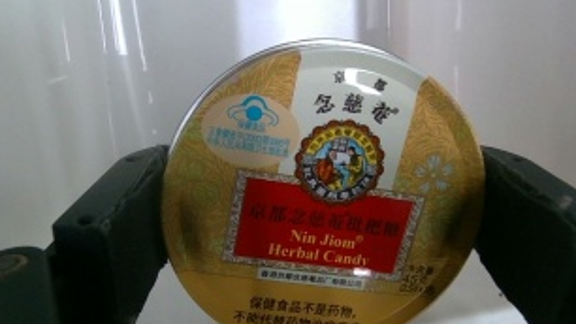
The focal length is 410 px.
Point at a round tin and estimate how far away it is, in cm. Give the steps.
Pixel: (322, 204)
Edge pixels: (164, 194), (482, 194)
Span in the image = 482 - 164 = 318 px
Real span ~ 5.9 cm
Depth = focal length * real span / span in the image = 410 * 5.9 / 318 = 7.6 cm
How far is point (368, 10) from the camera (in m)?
0.219
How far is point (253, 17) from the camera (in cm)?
21.1
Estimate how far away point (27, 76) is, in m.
0.198
